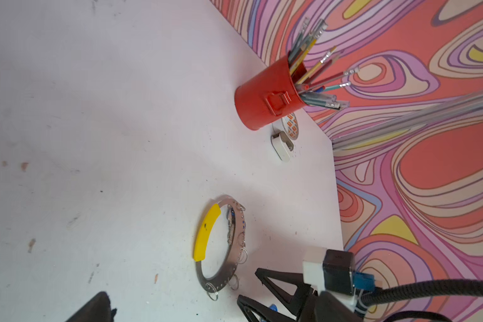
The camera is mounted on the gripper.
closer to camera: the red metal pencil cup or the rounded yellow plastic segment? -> It's the rounded yellow plastic segment.
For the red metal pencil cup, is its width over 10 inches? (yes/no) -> no
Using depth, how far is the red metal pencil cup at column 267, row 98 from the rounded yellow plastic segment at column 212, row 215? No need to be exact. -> 8 inches
